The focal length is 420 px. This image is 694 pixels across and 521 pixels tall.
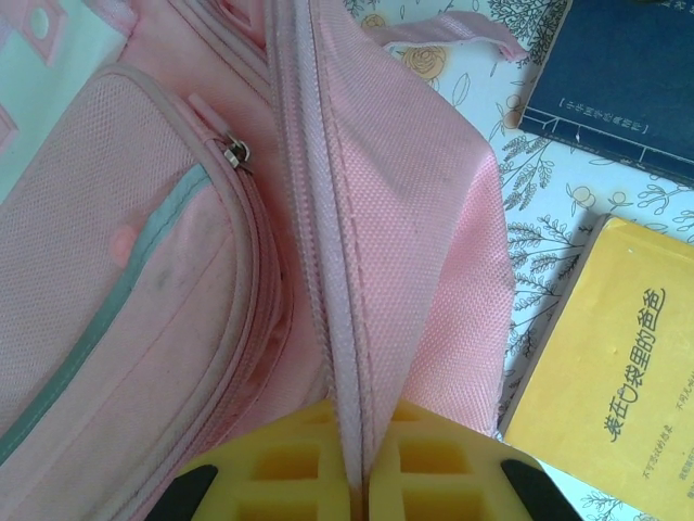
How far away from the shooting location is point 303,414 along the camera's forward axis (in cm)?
8.1

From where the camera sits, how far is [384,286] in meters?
0.065

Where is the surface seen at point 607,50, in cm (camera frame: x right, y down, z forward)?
(14.1, -11.5, 22.9)

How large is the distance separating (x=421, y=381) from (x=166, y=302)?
99 millimetres

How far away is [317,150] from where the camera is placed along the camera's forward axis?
6.3cm

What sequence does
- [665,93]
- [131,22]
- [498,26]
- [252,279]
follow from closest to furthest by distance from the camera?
[252,279], [131,22], [665,93], [498,26]

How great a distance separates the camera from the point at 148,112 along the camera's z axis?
0.155 metres

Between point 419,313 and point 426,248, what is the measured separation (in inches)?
0.45

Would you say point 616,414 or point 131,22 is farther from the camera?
point 616,414

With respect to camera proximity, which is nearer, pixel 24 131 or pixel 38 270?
pixel 38 270

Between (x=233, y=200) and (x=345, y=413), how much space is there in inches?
4.09

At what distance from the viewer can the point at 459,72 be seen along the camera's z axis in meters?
0.260

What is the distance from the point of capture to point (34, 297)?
0.155 meters

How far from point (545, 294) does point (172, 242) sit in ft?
0.682

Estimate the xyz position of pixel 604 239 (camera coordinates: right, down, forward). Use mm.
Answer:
(140, -12, 232)

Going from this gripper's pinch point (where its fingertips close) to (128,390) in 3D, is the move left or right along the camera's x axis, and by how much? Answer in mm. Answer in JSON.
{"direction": "left", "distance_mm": 80}

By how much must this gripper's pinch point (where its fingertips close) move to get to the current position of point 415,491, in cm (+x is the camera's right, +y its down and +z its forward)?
(0.7, -0.2, -3.5)

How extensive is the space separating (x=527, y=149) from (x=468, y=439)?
0.736 feet

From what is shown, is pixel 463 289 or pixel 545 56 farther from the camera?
pixel 545 56

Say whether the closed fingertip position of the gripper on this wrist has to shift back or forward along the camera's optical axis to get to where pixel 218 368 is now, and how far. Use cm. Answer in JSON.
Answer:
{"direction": "forward", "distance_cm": 5.1}

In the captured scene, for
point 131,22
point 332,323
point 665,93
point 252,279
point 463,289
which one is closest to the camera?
point 332,323

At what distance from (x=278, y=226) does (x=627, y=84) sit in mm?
210

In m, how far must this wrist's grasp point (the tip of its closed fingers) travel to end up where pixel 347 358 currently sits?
0.038

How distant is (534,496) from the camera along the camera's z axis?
5.5 cm

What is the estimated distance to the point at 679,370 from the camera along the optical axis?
22.4 centimetres

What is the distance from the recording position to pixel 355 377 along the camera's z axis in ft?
0.206

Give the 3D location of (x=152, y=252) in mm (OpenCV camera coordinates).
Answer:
(-71, -3, 151)
